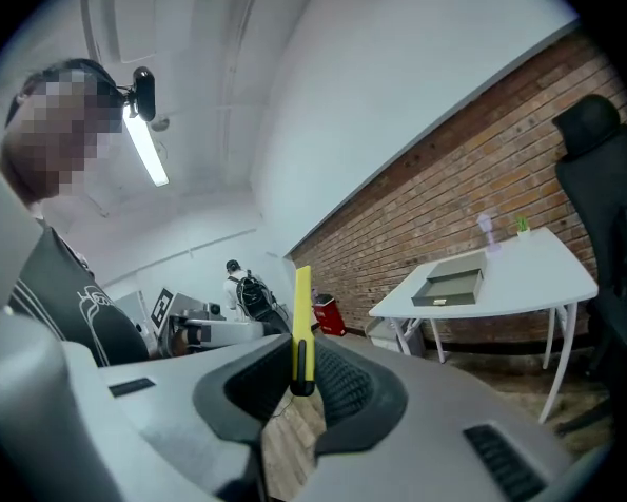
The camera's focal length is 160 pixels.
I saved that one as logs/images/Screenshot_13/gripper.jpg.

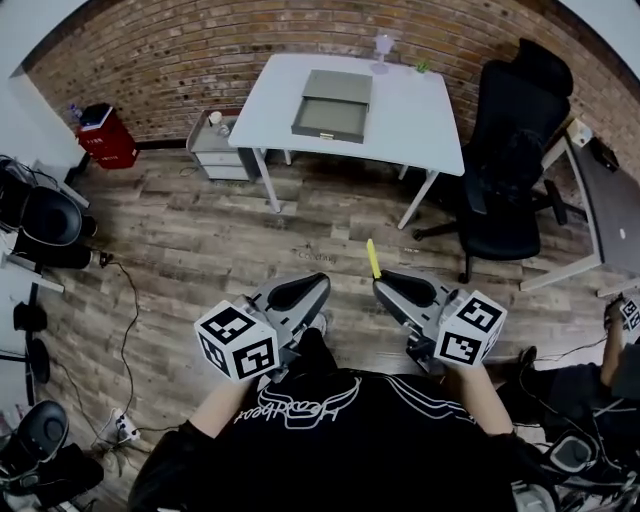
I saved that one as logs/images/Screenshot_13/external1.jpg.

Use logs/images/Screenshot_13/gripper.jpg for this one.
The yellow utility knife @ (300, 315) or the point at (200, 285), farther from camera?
the point at (200, 285)
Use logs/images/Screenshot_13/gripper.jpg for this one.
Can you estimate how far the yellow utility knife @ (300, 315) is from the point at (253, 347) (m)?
0.044m
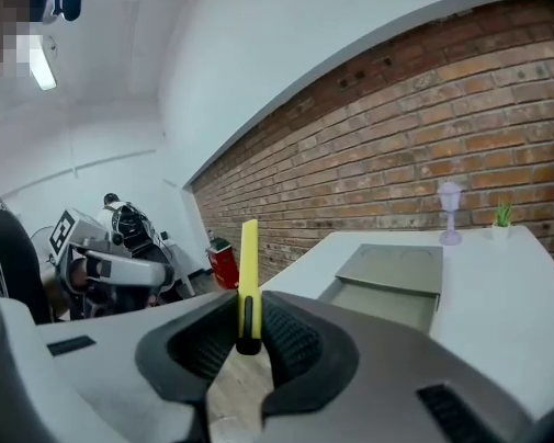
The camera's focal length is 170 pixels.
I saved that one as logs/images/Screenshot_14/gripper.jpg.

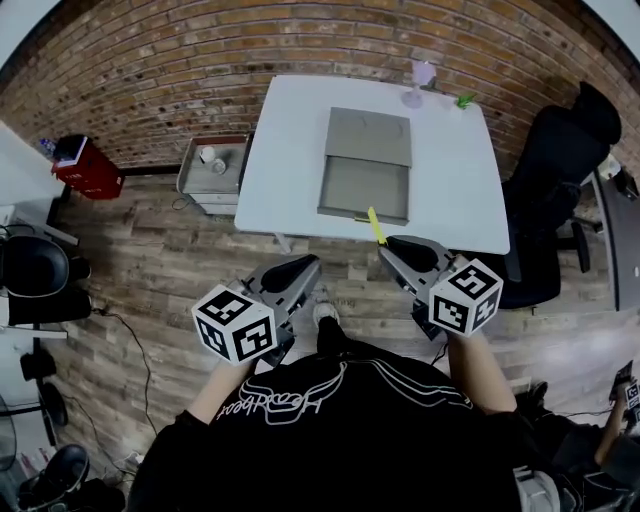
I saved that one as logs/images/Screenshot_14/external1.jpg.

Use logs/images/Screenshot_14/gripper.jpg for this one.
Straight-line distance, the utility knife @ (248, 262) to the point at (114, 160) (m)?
2.632m
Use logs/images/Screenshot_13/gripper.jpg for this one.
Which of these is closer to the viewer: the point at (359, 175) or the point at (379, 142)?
the point at (379, 142)
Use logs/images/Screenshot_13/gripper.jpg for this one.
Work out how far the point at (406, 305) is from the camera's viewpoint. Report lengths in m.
0.584m
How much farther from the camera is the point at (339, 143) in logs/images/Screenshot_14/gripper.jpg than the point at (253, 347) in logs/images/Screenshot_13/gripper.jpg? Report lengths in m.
0.551m
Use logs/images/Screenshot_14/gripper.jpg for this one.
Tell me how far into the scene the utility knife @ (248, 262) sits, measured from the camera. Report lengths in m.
0.124m
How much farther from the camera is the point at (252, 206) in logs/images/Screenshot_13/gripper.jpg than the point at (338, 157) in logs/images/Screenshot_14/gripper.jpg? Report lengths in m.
2.097m
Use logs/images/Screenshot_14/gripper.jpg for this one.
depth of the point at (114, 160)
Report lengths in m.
1.481m
